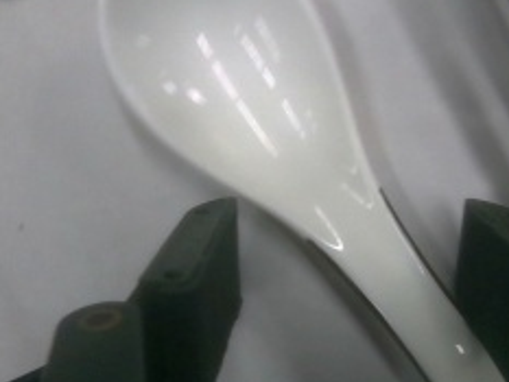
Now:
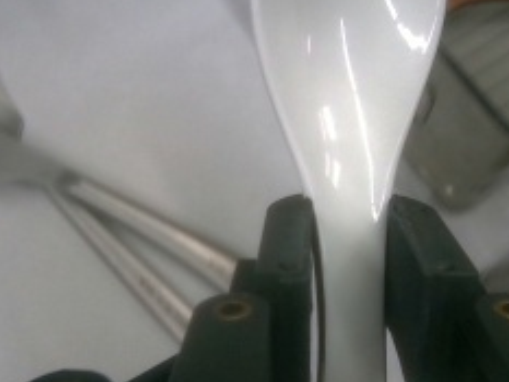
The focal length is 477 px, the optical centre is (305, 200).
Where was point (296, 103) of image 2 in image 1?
moved
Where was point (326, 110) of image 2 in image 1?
moved
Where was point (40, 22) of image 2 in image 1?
out of view
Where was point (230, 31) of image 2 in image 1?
out of view
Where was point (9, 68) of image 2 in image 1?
out of view
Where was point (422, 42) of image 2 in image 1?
moved
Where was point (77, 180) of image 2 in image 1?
out of view
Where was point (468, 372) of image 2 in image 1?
on the gripper
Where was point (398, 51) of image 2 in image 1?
moved
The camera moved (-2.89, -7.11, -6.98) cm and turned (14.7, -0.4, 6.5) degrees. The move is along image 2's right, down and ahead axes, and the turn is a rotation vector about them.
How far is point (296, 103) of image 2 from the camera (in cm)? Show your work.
In image 1: it moved, so can't triangulate
Estimated depth: about 8.6 cm
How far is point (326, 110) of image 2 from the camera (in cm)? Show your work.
In image 1: it moved, so can't triangulate
Estimated depth: about 8.6 cm
